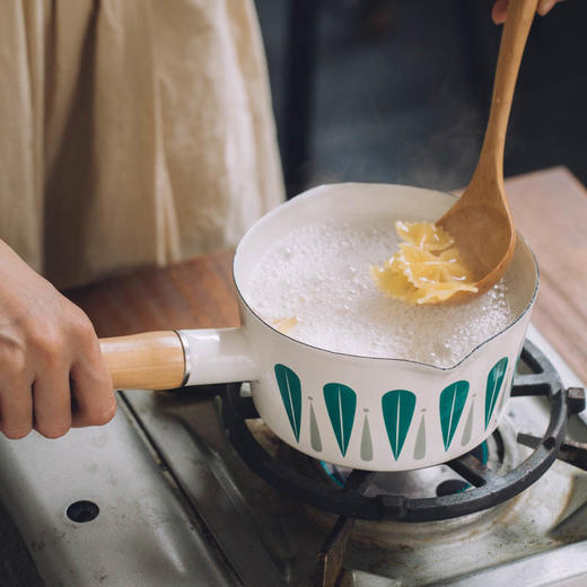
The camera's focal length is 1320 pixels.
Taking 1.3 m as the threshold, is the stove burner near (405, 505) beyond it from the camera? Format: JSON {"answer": false}
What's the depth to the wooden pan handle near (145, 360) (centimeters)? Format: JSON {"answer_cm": 68.9}
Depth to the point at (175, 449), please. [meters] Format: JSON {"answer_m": 0.781}
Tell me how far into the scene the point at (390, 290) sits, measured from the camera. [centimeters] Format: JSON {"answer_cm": 74.6}
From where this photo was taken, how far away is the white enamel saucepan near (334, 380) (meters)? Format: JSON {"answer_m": 0.672}
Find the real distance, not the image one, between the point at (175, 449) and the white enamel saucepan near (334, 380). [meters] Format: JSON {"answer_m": 0.149}
